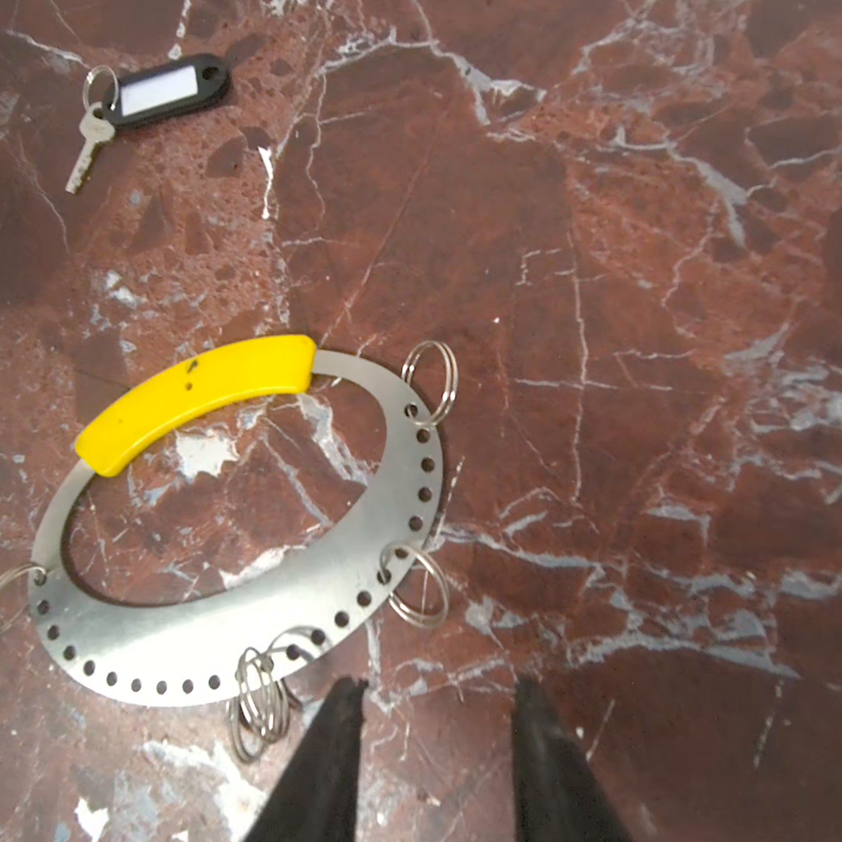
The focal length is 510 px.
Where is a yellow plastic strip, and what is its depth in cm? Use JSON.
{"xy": [248, 369], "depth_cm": 16.1}
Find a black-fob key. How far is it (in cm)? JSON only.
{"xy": [183, 85], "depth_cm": 18.9}
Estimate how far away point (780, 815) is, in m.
0.123
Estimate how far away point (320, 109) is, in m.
0.183
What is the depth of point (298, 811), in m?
0.064
